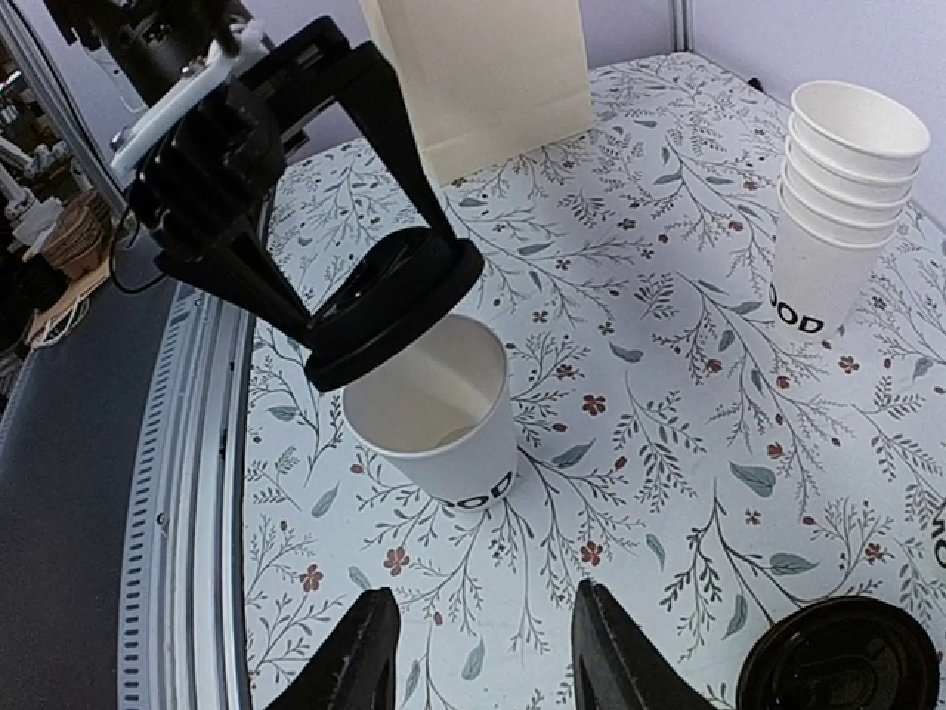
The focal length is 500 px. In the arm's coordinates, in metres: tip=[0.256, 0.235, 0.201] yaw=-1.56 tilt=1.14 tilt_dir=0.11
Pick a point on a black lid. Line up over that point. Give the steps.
Black lid: pixel (852, 651)
Where the gripper would land: (555, 663)
Offset right in the image ~ 0.142 m
Offset up in the image ~ -0.027 m (measured in the arm's xy plane; from this camera angle, the point appears above the landing spot)
Image right, in the arm's axes = (cos(yaw), sin(yaw)) = (cos(-1.56), sin(-1.56)) = (0.011, -1.000)
Image up, in the arm's axes = (-sin(yaw), cos(yaw)) = (1.000, 0.011)
Move = offset right * image right + offset up * image up = 0.142 * (0.011, -1.000) + (-0.027) * (1.000, 0.011) = (-0.025, -0.142) m
Goal = tip + move = (0.256, 0.235) + (-0.025, -0.142) = (0.231, 0.093) m
Distance to move = sqrt((-0.025)**2 + (-0.142)**2) = 0.144 m
Lined up before moving (within 0.02 m)? 0.144 >= 0.02, so no
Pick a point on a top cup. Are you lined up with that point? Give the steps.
Top cup: pixel (855, 126)
Where the gripper would land: (555, 663)
Offset right in the image ~ 0.243 m
Offset up in the image ~ 0.239 m
Image right, in the arm's axes = (cos(yaw), sin(yaw)) = (cos(-1.56), sin(-1.56)) = (0.011, -1.000)
Image up, in the arm's axes = (-sin(yaw), cos(yaw)) = (1.000, 0.011)
Move = offset right * image right + offset up * image up = 0.243 * (0.011, -1.000) + 0.239 * (1.000, 0.011) = (0.242, -0.240) m
Goal = tip + move = (0.256, 0.235) + (0.242, -0.240) = (0.498, -0.005) m
Distance to move = sqrt(0.242**2 + (-0.240)**2) = 0.341 m
Lined up (within 0.02 m)? 0.341 >= 0.02, so no
